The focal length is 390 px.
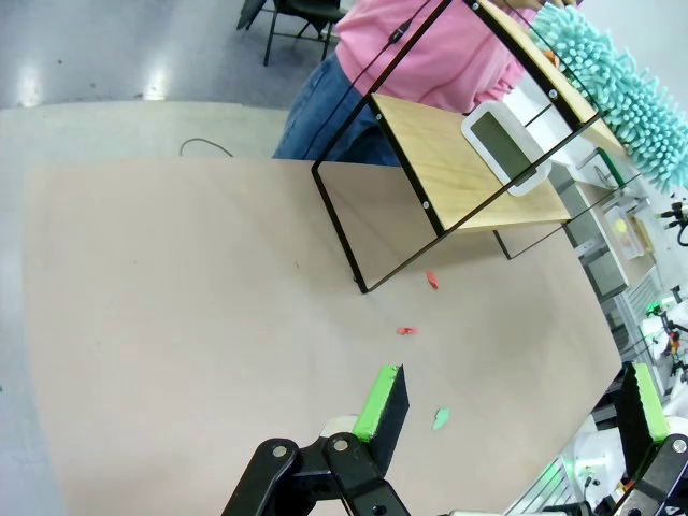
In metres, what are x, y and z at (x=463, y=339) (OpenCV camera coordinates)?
(0.171, 0.093, 0.572)

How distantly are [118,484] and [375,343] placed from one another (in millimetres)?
366

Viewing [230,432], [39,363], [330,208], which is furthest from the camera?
[330,208]

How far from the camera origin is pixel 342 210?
561 mm

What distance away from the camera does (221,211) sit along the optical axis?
48.6 cm

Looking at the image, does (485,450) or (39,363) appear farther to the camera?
(485,450)

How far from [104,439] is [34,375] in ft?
0.281

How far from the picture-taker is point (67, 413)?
261 mm

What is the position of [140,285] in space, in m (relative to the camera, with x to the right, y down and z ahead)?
(-0.228, 0.008, 0.377)

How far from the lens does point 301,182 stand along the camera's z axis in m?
0.588

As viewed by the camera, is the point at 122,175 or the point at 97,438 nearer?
the point at 97,438

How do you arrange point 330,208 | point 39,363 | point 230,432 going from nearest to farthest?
point 39,363
point 230,432
point 330,208

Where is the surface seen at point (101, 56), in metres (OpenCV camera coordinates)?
(-1.017, -0.900, 1.156)

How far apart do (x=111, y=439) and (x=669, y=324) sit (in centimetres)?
187.6

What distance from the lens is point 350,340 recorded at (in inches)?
19.84

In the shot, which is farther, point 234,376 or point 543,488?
point 543,488

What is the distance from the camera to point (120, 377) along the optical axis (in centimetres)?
31.6

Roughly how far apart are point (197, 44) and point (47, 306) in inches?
67.14

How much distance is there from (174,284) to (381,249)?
293mm

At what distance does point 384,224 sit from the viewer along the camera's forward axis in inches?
23.29

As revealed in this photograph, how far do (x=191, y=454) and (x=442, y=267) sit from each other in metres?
0.454

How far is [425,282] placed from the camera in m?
0.581

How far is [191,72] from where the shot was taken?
1.413 m
